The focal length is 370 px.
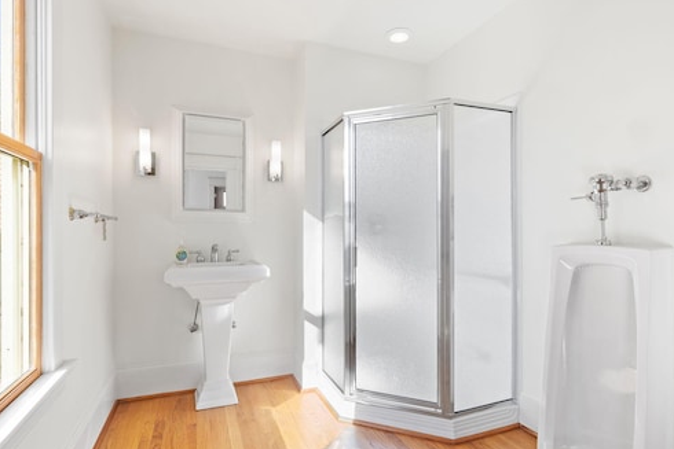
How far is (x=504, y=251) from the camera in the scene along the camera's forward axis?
2.14 metres

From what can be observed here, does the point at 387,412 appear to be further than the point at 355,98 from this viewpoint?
No

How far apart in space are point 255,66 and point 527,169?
2079mm

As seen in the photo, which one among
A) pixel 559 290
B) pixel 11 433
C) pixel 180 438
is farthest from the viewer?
pixel 180 438

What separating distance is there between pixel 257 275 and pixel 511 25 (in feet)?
7.17

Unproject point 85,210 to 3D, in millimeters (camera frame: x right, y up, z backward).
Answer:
(-1252, 63, -1920)

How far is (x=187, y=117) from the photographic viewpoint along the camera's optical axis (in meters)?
2.72

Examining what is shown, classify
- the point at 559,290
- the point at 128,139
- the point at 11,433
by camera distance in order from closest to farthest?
1. the point at 11,433
2. the point at 559,290
3. the point at 128,139

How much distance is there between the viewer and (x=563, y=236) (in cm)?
188

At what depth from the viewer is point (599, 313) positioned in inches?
62.4

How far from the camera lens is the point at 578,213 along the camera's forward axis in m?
1.81

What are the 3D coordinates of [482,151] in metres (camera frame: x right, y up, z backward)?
(0.83, 0.41, -2.12)

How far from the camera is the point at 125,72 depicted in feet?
8.63

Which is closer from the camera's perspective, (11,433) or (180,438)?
(11,433)

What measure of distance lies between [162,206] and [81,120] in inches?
33.1

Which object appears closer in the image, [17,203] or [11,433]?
[11,433]

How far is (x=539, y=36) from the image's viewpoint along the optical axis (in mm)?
2065

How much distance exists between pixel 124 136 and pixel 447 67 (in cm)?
234

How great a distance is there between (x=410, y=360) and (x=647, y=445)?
109 cm

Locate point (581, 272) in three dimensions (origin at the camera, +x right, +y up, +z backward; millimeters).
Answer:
(1121, -223, -1651)

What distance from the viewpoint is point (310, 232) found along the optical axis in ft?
8.86

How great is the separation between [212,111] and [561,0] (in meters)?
2.25

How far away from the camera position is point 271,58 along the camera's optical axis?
9.72ft
